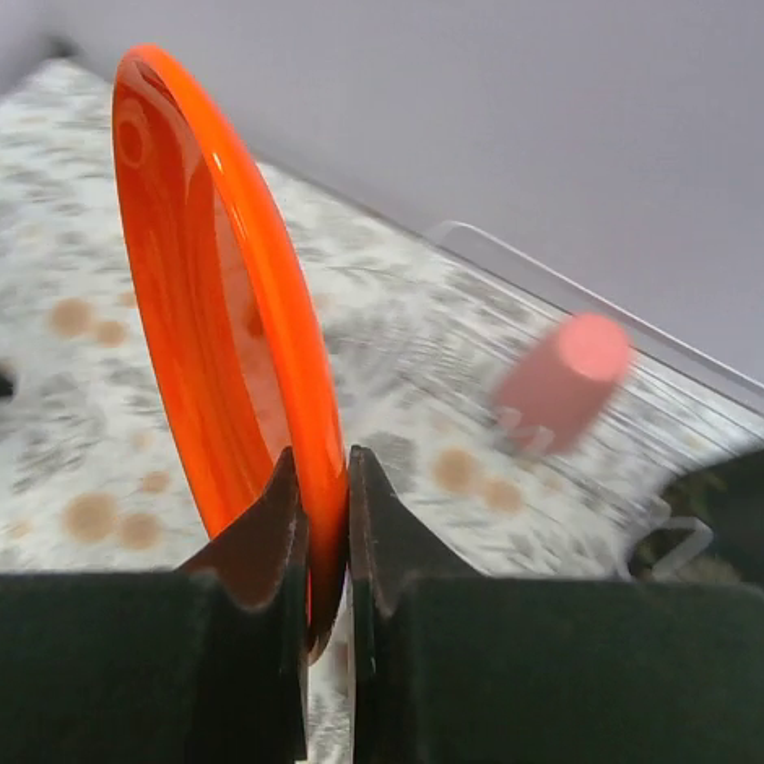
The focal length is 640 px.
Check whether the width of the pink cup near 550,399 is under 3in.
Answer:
yes
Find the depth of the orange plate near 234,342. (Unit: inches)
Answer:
7.8in
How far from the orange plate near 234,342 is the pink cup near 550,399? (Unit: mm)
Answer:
290mm
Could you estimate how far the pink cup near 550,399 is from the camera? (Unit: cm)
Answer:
42.9cm
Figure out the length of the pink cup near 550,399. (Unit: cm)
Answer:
11.0cm
